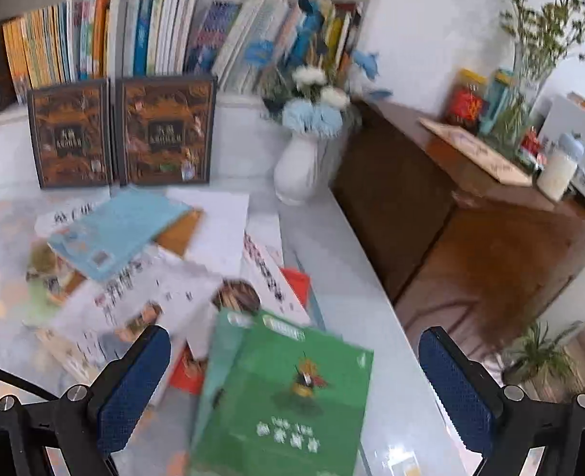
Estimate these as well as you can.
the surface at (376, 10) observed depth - 0.460 m
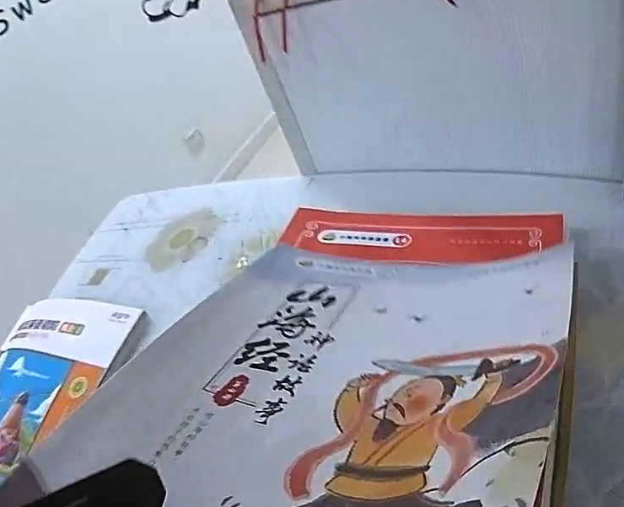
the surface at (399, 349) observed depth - 0.191 m
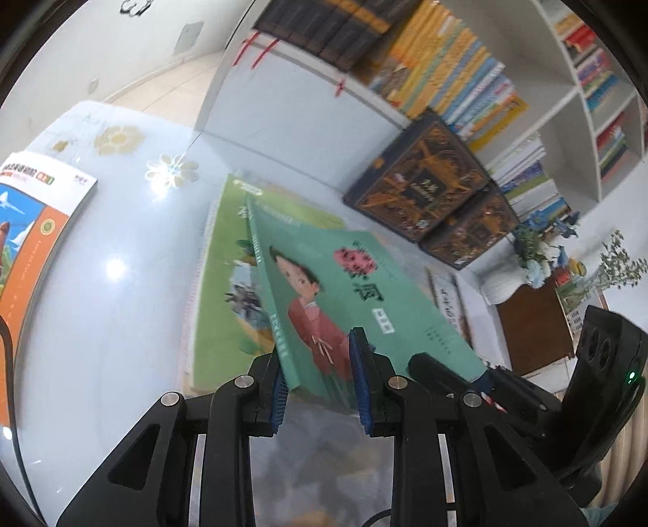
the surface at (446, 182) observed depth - 0.398 m
